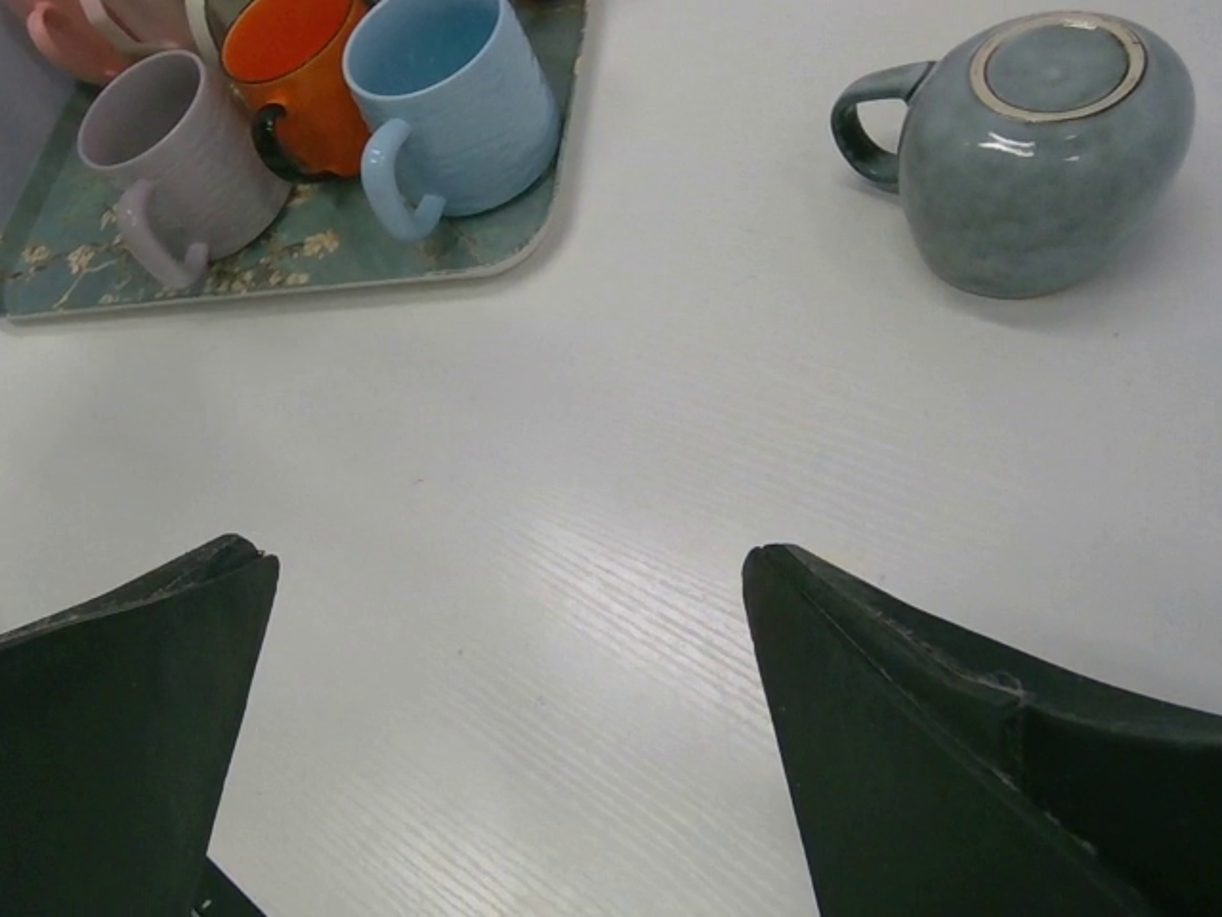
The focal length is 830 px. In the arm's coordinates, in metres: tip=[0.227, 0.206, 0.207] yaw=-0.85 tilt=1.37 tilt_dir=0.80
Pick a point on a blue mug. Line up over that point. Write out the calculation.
Blue mug: at (474, 128)
Spot straight below the gripper: (695, 729)
Error right in the picture ≈ -0.074 m
Error up in the picture ≈ 0.286 m
Picture right, in the arm's axes = (cos(yaw), sin(yaw)) = (cos(-0.85), sin(-0.85)) = (0.660, -0.751)
Picture up, in the arm's axes = (-sin(yaw), cos(yaw)) = (0.751, 0.660)
Move = error right · picture right + error up · picture up = -0.074 · (0.660, -0.751) + 0.286 · (0.751, 0.660) = (0.166, 0.244) m
Target = tip + move = (0.227, 0.206) + (0.166, 0.244) = (0.393, 0.450) m
Distance to move = √(0.166² + 0.244²) = 0.295 m
Lined up to begin with (within 0.02 m)? 0.295 ≥ 0.02, so no
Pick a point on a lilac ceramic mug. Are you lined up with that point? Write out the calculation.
Lilac ceramic mug: at (180, 153)
Spot straight below the gripper: (695, 729)
Error right in the picture ≈ -0.244 m
Error up in the picture ≈ 0.309 m
Picture right, in the arm's axes = (cos(yaw), sin(yaw)) = (cos(-0.85), sin(-0.85)) = (0.660, -0.751)
Picture up, in the arm's axes = (-sin(yaw), cos(yaw)) = (0.751, 0.660)
Move = error right · picture right + error up · picture up = -0.244 · (0.660, -0.751) + 0.309 · (0.751, 0.660) = (0.071, 0.387) m
Target = tip + move = (0.227, 0.206) + (0.071, 0.387) = (0.298, 0.593) m
Distance to move = √(0.071² + 0.387²) = 0.393 m
Lined up (within 0.02 m)? 0.393 ≥ 0.02, so no
